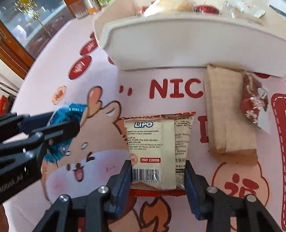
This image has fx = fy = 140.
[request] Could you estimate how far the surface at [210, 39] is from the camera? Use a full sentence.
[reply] The distance between the camera and the surface at [210, 39] comes out to 12 cm.
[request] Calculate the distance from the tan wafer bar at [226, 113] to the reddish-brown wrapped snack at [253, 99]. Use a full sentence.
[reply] The distance separating the tan wafer bar at [226, 113] and the reddish-brown wrapped snack at [253, 99] is roughly 4 cm.
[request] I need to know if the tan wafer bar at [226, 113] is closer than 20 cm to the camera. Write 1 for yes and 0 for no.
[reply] 1
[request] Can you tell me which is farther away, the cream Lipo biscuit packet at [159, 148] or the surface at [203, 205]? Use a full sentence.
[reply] In terms of distance to the camera, between the cream Lipo biscuit packet at [159, 148] and the surface at [203, 205] the larger belongs to the cream Lipo biscuit packet at [159, 148].
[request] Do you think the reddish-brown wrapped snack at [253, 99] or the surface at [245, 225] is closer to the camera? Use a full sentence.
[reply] In the depth comparison of the reddish-brown wrapped snack at [253, 99] and the surface at [245, 225], the closer one is the surface at [245, 225].
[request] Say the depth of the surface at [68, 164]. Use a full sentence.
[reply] The distance between the lens and the surface at [68, 164] is 16 cm.
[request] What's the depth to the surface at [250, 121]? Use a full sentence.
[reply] Relative to the camera, the surface at [250, 121] sits at a depth of 11 cm.
